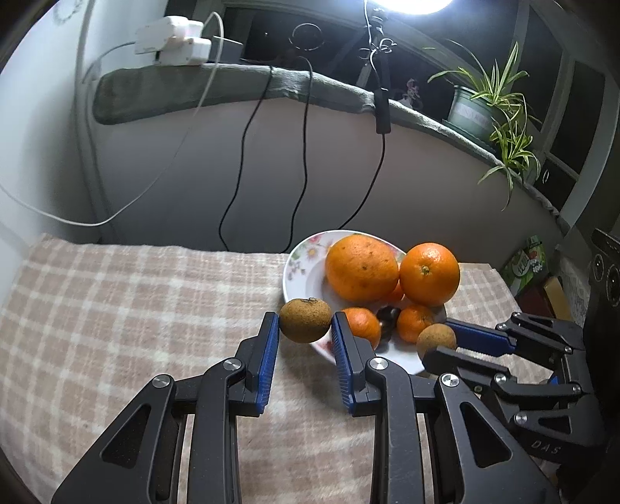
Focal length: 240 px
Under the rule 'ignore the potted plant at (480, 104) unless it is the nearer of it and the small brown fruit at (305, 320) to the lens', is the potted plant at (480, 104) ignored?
yes
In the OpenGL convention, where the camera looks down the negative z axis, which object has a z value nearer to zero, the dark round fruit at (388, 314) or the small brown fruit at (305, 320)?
the small brown fruit
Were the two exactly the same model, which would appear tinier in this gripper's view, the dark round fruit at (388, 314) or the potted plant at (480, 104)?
the potted plant
